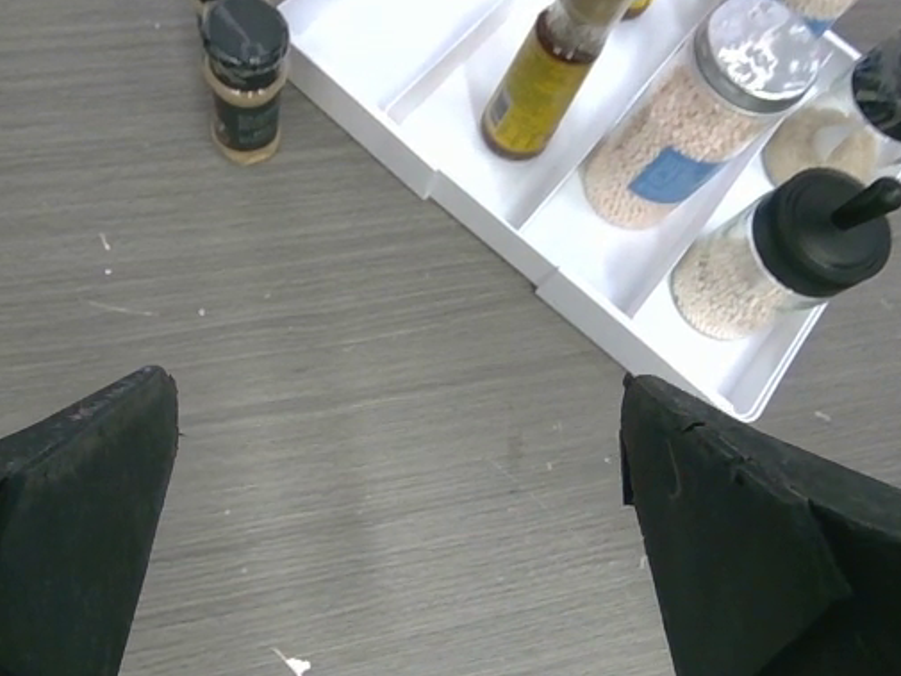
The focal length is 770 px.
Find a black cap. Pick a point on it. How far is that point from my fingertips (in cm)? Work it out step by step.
Where the fingertips would meet: at (397, 388), depth ≈ 14.9 cm
Black cap: at (823, 236), depth ≈ 36.7 cm
Forward = object depth − fingertip depth = 36.7 − 14.9 = 21.8 cm
Right of the fingertips ≈ 20.1 cm
Down from the fingertips ≈ -4.6 cm
Distance = √(forward² + right² + down²) = √(21.8² + 20.1² + (-4.6)²) = 30.0 cm
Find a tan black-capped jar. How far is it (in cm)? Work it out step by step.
Location: (245, 31)
Edge pixels: (207, 80), (284, 80)
Size in the image = 284 − 207 = 77 px
Actual size ≈ 3.7 cm
Distance = focal length × actual size / size in the image = 770 × 3.7 / 77 = 37.0 cm
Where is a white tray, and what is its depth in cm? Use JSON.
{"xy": [413, 18], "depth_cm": 50.2}
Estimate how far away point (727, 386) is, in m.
0.457
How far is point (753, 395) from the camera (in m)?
0.431
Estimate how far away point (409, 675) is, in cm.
38.3
